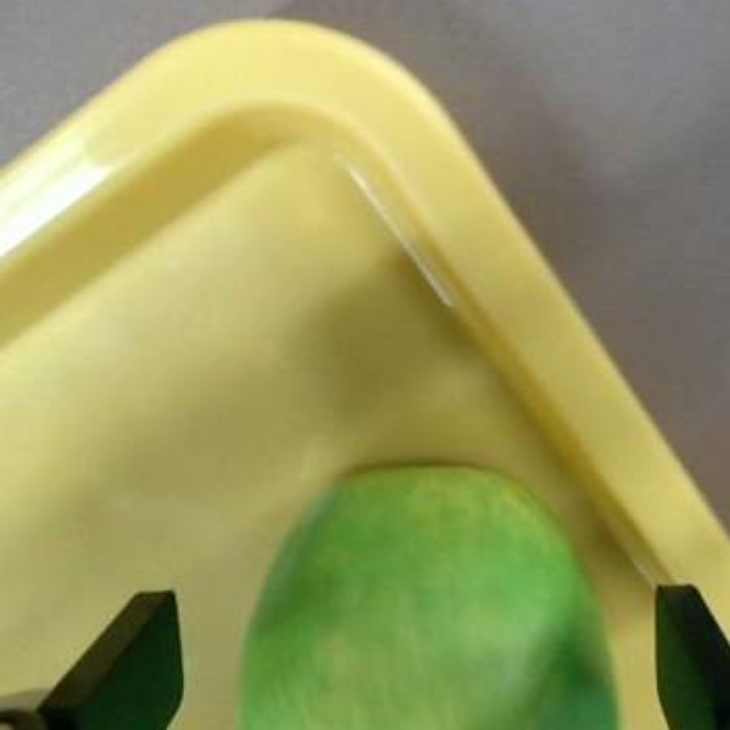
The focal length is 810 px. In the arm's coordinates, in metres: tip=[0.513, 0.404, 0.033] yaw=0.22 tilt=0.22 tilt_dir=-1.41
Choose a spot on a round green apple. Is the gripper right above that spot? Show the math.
Round green apple: pixel (426, 641)
Spot straight below the gripper: (418, 603)
Gap right in the picture ≈ 0.003 m
Gap up in the picture ≈ 0.011 m, after correcting for the viewing angle (in raw pixels, the point is below the landing spot)
Picture right, in the arm's axes = (cos(yaw), sin(yaw)) = (cos(0.22), sin(0.22)) = (0.976, 0.218)
Picture up, in the arm's axes = (-sin(yaw), cos(yaw)) = (-0.218, 0.976)
Move = gap right * picture right + gap up * picture up = 0.003 * (0.976, 0.218) + 0.011 * (-0.218, 0.976) = (0.001, 0.011) m
New position = tip + move = (0.513, 0.404) + (0.001, 0.011) = (0.514, 0.415) m
Distance to move = sqrt(0.001^2 + 0.011^2) = 0.011 m
Lined up (within 0.02 m)? 0.011 < 0.02, so yes
